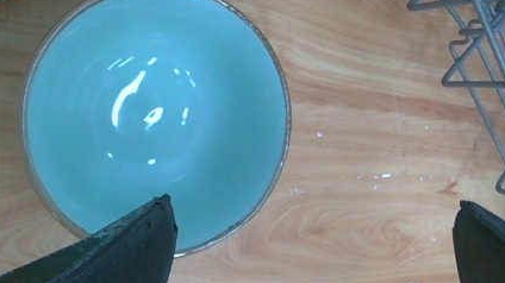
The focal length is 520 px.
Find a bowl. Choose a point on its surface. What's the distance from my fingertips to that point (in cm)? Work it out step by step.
Where the fingertips would meet: pixel (314, 208), depth ~ 14.9 cm
Bowl: pixel (153, 119), depth ~ 25.0 cm
Ahead = object depth - fingertip depth = 25.0 - 14.9 = 10.1 cm
Right of the fingertips ~ -8.0 cm
Down from the fingertips ~ -3.2 cm
Straight-line distance = sqrt(ahead**2 + right**2 + down**2) = sqrt(10.1**2 + (-8.0)**2 + (-3.2)**2) = 13.3 cm
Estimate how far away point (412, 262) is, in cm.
41.0
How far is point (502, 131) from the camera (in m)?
0.465
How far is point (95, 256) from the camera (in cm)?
9.7
